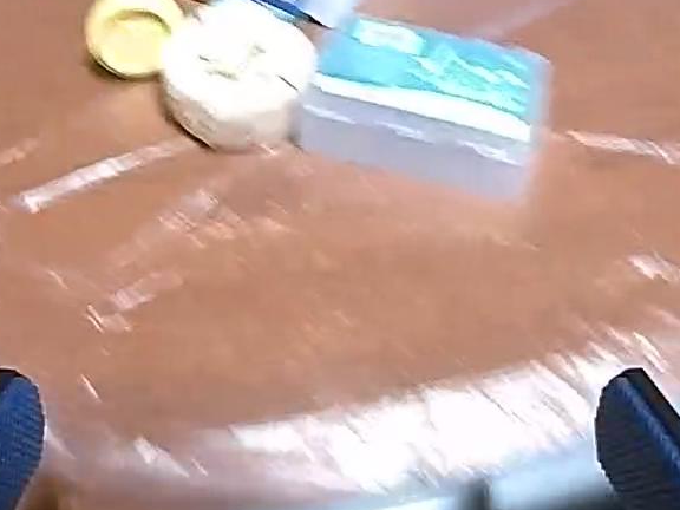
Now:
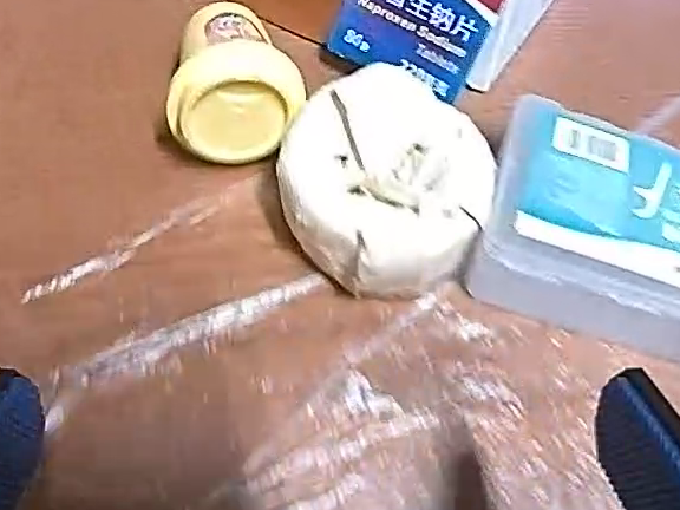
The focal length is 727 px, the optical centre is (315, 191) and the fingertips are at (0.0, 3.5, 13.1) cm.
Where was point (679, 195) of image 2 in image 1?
[453, 62]
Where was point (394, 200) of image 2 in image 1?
[230, 73]
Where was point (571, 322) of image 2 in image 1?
[379, 164]
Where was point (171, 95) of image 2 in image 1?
[89, 29]
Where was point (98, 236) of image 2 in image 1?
[39, 128]
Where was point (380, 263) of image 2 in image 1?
[223, 117]
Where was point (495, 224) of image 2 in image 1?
[306, 89]
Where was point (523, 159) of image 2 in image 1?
[328, 45]
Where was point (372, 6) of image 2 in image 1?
out of view
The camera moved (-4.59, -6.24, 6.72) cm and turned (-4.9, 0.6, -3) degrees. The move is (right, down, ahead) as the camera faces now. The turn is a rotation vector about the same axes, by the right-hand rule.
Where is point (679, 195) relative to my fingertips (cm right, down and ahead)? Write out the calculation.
In image 1: (453, 62)
Lens distortion: too large to triangulate
Depth ≈ 17.3 cm
Right of the camera ≈ 9.5 cm
Down from the camera ≈ 0.1 cm
Offset = (right, down, depth) - fingertips = (9.5, 0.1, 17.3) - (0.0, 3.5, 13.1) = (9.5, -3.4, 4.2) cm
Between the fingers? no
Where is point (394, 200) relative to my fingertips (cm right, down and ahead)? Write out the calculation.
In image 1: (230, 73)
Lens distortion: small
Without the rotation = (230, 73) rotated by (4.9, -0.6, 3) degrees = (229, 3)
Shift in y = 3 - 200 = -197 px
Pixels from centre = 3 - 191 = -188 px
Depth = (focal length * move down - pixels from centre * move ahead) / shift = (727 * (-6.24) - (-188) * 6.72) / (-197) = (-4536.48 - (-1263.36)) / (-197) = -3273.12 / (-197) = 16.6 cm
Right of the camera = (x - centre x) * depth / focal length = (394 - 315) * 16.6 / 727 = 1.8 cm
Down from the camera = (y - centre y) * depth / focal length = (200 - 191) * 16.6 / 727 = 0.2 cm
Offset = (right, down, depth) - fingertips = (1.8, 0.2, 16.6) - (0.0, 3.5, 13.1) = (1.8, -3.3, 3.5) cm
Between the fingers? no
